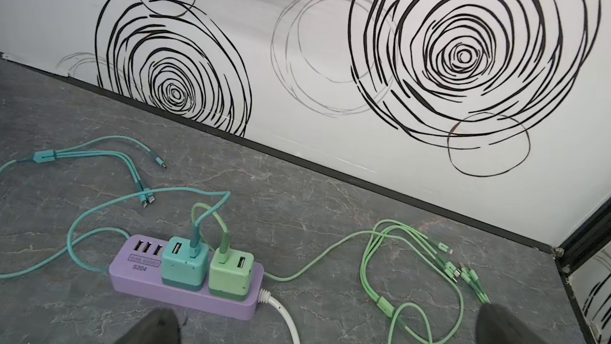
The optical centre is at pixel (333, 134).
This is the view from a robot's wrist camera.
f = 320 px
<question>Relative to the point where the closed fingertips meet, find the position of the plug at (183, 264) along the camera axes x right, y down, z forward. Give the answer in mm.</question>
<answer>(-139, 65, 217)</answer>
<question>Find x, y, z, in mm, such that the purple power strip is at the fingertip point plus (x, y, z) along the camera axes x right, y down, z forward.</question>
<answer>(-200, 86, 242)</answer>
